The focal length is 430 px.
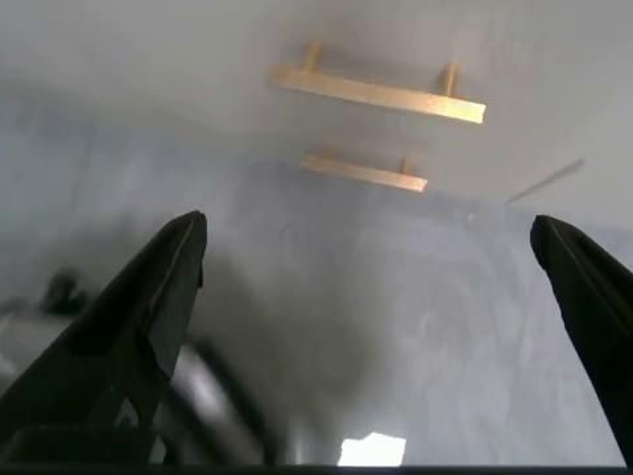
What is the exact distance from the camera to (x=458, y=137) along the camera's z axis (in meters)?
0.382

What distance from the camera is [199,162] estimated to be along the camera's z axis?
2.297 ft

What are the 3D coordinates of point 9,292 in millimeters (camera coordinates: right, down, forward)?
(-483, 87, 713)

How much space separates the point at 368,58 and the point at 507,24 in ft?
0.303

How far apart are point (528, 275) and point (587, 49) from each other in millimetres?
475

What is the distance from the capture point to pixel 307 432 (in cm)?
64.7

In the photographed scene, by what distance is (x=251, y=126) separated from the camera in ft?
1.571

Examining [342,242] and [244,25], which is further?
[342,242]

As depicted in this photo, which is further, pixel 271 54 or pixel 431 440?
pixel 431 440

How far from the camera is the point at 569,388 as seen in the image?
0.605 metres

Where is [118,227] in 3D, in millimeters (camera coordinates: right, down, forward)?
(-312, -16, 705)

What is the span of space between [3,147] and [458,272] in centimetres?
75.6

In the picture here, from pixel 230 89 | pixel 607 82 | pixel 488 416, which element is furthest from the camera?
pixel 488 416

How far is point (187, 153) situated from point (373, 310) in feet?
1.256

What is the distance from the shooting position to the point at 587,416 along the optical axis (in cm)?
59.9

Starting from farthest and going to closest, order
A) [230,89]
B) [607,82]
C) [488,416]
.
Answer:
[488,416] → [230,89] → [607,82]

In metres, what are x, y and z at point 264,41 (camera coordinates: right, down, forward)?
(-0.034, -0.132, 0.294)

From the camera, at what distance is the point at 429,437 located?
619 millimetres

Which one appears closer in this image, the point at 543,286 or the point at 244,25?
the point at 244,25

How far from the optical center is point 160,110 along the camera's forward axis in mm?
498

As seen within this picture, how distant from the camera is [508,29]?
222mm

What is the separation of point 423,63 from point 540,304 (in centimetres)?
48.9

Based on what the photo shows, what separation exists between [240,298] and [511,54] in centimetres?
52.5
